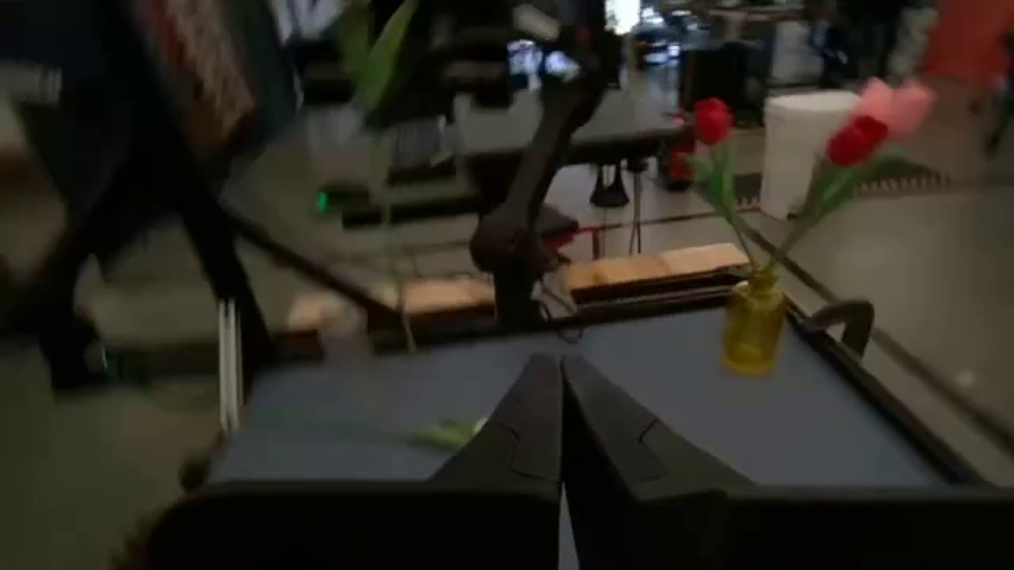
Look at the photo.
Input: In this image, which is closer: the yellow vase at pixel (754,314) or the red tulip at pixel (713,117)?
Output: The nearer one is the red tulip.
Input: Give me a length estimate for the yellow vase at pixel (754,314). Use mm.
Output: It measures roughly 125 millimeters.
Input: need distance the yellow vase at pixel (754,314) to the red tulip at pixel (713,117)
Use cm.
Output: approx 22.8 centimeters
